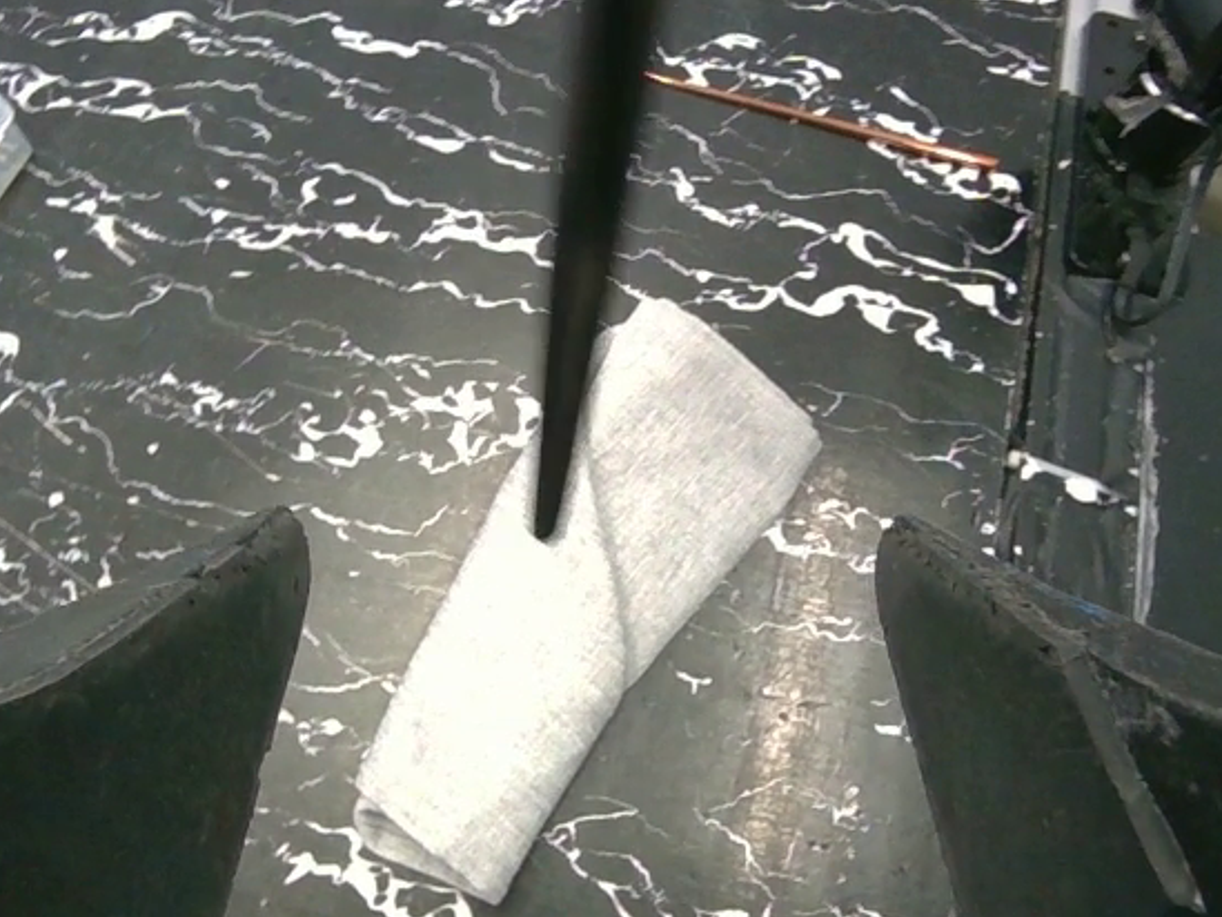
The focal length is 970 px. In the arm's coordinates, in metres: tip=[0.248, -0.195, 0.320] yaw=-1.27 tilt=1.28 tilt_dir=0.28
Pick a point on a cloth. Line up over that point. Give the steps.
Cloth: pixel (564, 610)
Going straight down, the gripper lands at: (534, 716)
Offset right in the picture ≈ 0.011 m
Offset up in the picture ≈ 0.044 m
Picture right, in the arm's axes = (cos(yaw), sin(yaw)) = (cos(-1.27), sin(-1.27)) = (0.296, -0.955)
Picture up, in the arm's axes = (-sin(yaw), cos(yaw)) = (0.955, 0.296)
Move = offset right · picture right + offset up · picture up = 0.011 · (0.296, -0.955) + 0.044 · (0.955, 0.296) = (0.045, 0.003) m
Goal = tip + move = (0.248, -0.195) + (0.045, 0.003) = (0.293, -0.192) m
Length of the move = √(0.045² + 0.003²) = 0.045 m
Lined up to begin with (within 0.02 m)? 0.045 ≥ 0.02, so no
